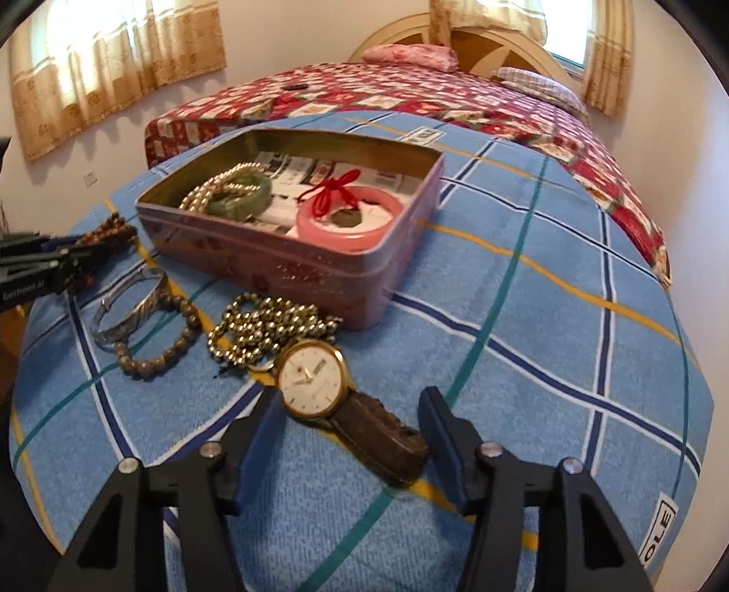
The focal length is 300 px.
Input: Is it the case that the surface at (402,428) is closer to the camera than the surface at (513,352)? Write 1 for yes and 0 for no.
Output: 1
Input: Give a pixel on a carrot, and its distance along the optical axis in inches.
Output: I can't spot any carrot.
Input: Locate a tin with one point.
Output: (309,273)
